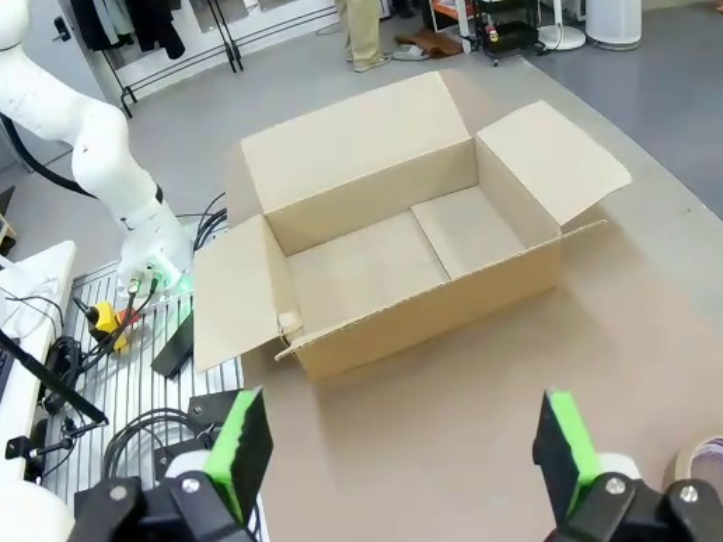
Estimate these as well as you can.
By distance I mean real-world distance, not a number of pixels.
spatial distance pixel column 541, row 105 to pixel column 688, row 30 = 3.34 m
extra camera distance pixel column 401, row 0 compared to pixel column 688, row 30 = 0.85 m
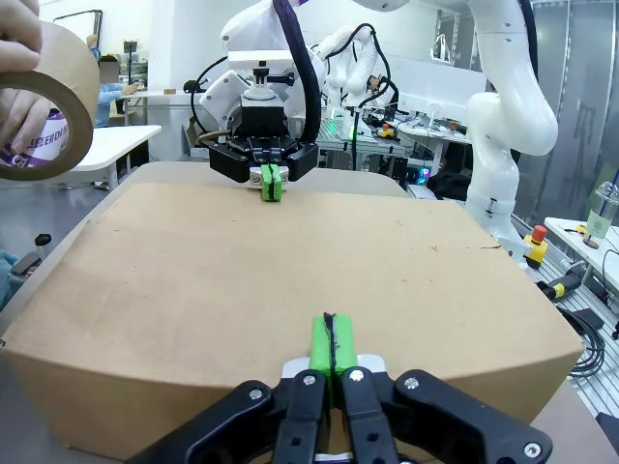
spatial distance pixel column 103, row 244 to pixel column 323, row 201 = 0.20 m
extra camera distance pixel column 591, row 181 compared to pixel column 336, row 216 = 2.11 m
